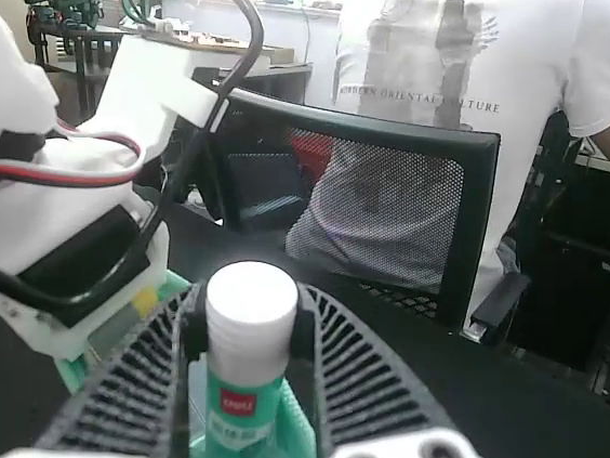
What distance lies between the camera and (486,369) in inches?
18.14

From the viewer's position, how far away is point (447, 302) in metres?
0.637

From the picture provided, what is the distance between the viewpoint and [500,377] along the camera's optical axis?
45.3 cm

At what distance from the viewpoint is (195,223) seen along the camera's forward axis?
2.228 ft

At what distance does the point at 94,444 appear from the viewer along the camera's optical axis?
0.080m

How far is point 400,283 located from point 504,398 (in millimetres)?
259

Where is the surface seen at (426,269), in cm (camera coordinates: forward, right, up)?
(65.0, 15.9, -5.3)

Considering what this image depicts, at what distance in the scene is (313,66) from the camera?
223.6 centimetres

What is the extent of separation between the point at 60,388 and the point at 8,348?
0.074 metres

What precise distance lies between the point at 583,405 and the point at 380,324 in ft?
0.613

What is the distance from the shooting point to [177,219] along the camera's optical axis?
682 mm

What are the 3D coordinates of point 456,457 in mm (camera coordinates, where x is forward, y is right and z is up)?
(78, 24, -36)

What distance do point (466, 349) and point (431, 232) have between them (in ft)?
0.589

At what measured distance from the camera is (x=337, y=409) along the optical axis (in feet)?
0.291

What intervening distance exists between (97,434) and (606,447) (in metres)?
0.432

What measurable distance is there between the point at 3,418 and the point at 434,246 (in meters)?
0.490

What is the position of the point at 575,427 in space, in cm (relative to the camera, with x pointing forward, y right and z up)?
(40.8, 22.1, -16.2)

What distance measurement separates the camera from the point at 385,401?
0.091 metres
